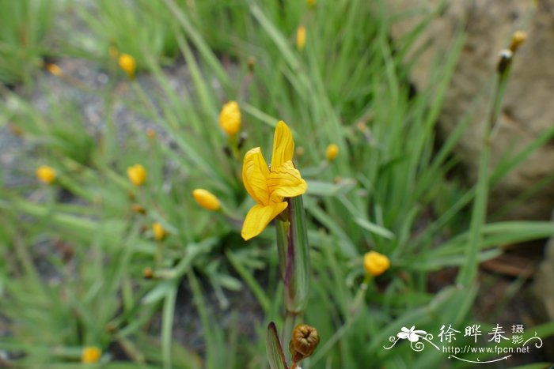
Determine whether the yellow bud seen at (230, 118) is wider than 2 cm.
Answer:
No
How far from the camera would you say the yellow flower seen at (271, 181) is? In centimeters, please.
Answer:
12.7 cm
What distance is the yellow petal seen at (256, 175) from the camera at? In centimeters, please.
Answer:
12.8 cm
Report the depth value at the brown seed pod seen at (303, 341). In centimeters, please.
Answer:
12.9 cm
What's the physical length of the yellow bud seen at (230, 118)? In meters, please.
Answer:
0.010 m
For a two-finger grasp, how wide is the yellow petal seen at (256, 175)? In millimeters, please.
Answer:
5 mm
